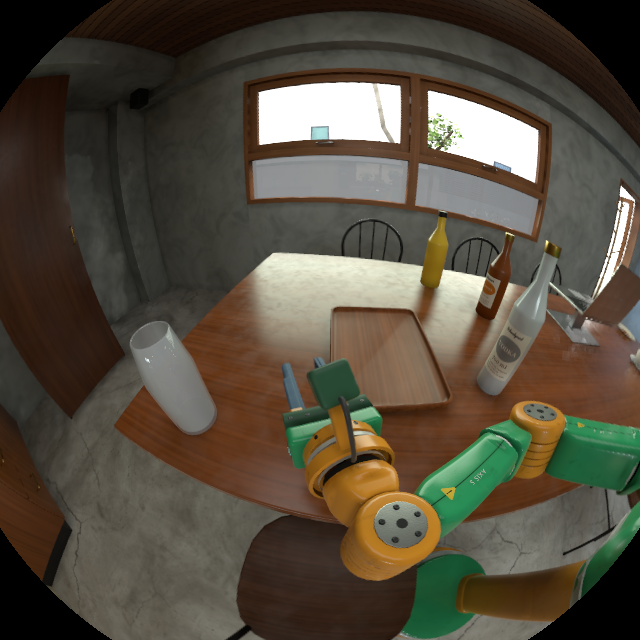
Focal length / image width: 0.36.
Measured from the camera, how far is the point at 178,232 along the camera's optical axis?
196.9 cm

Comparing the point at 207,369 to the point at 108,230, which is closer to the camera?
the point at 207,369

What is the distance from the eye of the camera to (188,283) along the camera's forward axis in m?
2.323

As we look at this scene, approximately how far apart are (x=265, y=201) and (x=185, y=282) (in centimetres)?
140.1

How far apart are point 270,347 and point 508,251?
66.4 cm

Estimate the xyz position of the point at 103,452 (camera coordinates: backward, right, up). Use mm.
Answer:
(-738, -1248, -764)

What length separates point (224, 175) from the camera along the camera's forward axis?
5.184 feet

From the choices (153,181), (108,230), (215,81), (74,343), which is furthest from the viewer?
(153,181)

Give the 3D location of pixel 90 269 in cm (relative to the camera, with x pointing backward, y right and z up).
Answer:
(-139.0, -221.8, 48.8)

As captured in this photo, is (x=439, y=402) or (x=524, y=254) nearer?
(x=439, y=402)

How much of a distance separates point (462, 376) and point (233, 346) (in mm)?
490

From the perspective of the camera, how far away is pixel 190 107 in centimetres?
119.3

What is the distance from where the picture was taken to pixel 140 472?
0.727 metres

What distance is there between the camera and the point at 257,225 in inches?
71.19

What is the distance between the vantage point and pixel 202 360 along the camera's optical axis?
17.24 inches

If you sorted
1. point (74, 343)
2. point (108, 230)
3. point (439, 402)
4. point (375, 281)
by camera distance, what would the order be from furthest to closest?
point (108, 230) → point (74, 343) → point (375, 281) → point (439, 402)

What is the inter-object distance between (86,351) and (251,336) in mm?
1591

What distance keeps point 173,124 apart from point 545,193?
3.360 m

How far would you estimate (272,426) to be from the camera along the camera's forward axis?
1.067ft

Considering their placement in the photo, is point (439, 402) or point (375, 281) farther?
point (375, 281)

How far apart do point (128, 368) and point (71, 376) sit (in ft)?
1.615

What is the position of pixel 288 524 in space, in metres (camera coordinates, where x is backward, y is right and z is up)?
(-0.371, -0.071, -0.462)

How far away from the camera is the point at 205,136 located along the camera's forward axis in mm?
1373
